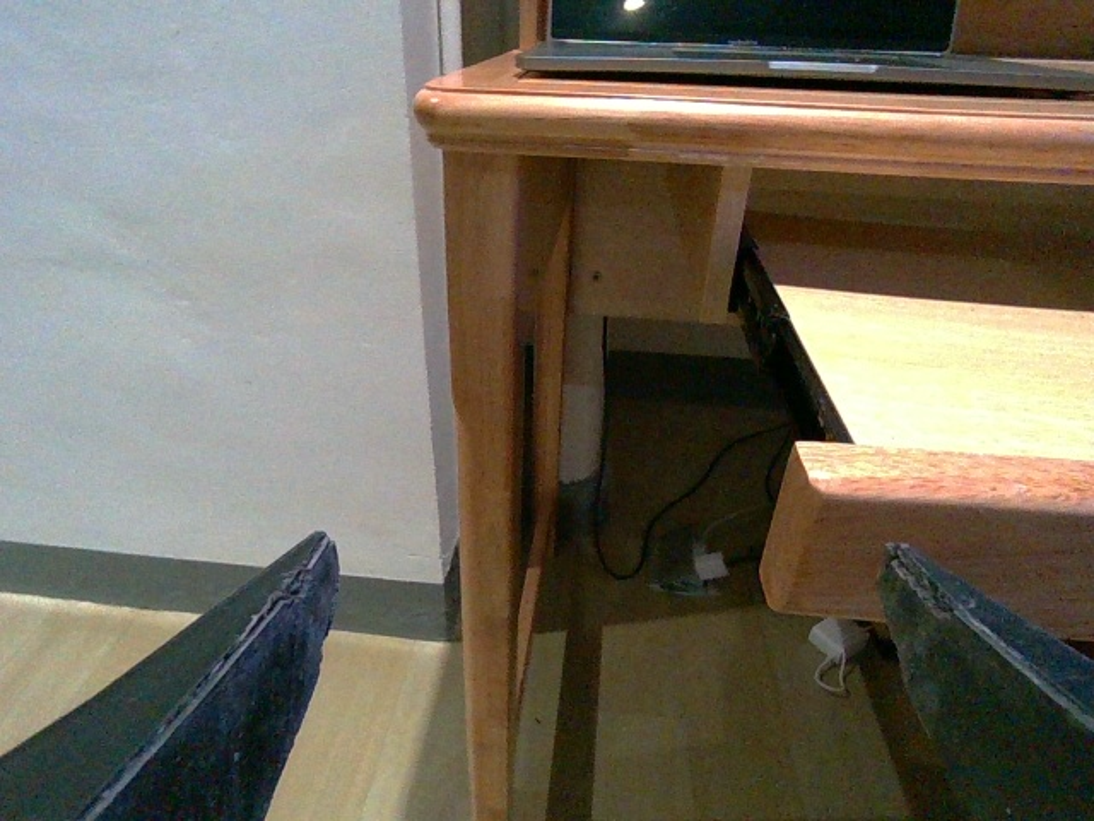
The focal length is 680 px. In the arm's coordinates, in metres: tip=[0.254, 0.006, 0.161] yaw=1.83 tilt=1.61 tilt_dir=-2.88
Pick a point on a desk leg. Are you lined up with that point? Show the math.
Desk leg: at (488, 513)
Spot straight below the gripper: (587, 760)
Gap right in the image ≈ -0.039 m
Gap up in the image ≈ 0.276 m
Image right, in the arm's axes = (cos(yaw), sin(yaw)) = (cos(1.83), sin(1.83)) = (-0.256, 0.967)
Image up, in the arm's axes = (-sin(yaw), cos(yaw)) = (-0.967, -0.256)
Move = gap right * image right + gap up * image up = -0.039 * (-0.256, 0.967) + 0.276 * (-0.967, -0.256) = (-0.257, -0.108) m
New position = tip + move = (0.254, 0.006) + (-0.257, -0.108) = (-0.003, -0.102) m
Distance to move = sqrt((-0.257)^2 + (-0.108)^2) = 0.279 m
Lined up (within 0.02 m)? 0.279 >= 0.02, so no
